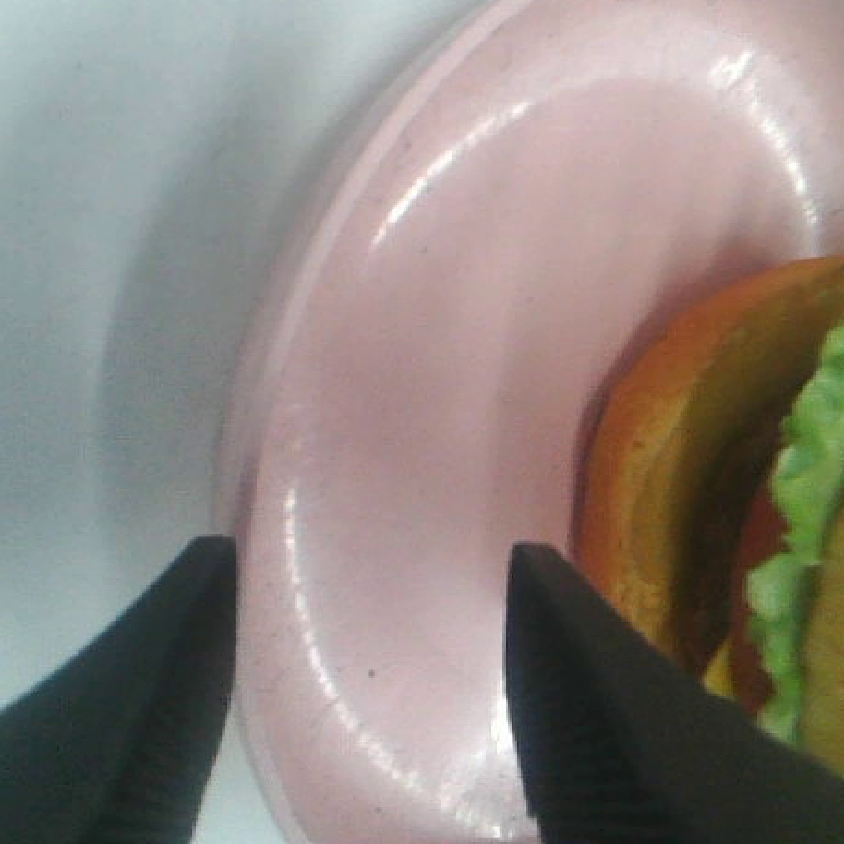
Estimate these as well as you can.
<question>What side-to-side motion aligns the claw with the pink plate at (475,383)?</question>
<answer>1.8 centimetres right</answer>
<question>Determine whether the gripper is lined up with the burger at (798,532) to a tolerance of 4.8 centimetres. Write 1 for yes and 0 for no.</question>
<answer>0</answer>
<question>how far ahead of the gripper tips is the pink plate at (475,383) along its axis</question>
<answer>around 5.2 centimetres</answer>
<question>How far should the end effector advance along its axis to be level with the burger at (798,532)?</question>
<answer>around 3.0 centimetres</answer>
